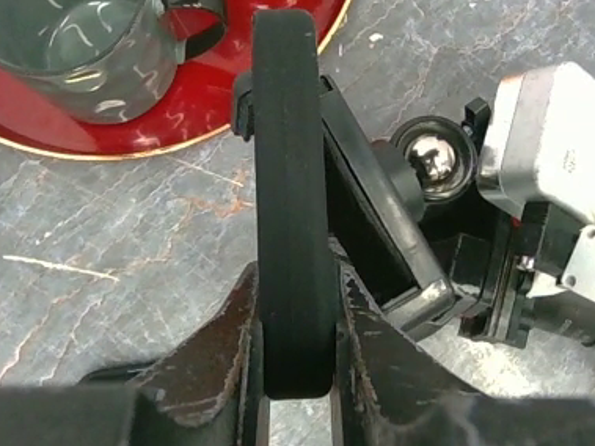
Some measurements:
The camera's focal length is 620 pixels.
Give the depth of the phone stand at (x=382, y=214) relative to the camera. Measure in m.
Depth: 0.162 m.

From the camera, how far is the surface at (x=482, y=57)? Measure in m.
About 0.369 m.

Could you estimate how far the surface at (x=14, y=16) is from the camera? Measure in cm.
31.6 cm, roughly.

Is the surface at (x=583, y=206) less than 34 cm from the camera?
yes

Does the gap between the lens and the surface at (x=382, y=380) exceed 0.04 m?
yes

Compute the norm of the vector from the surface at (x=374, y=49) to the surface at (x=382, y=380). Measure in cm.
Approximately 32.2 cm.

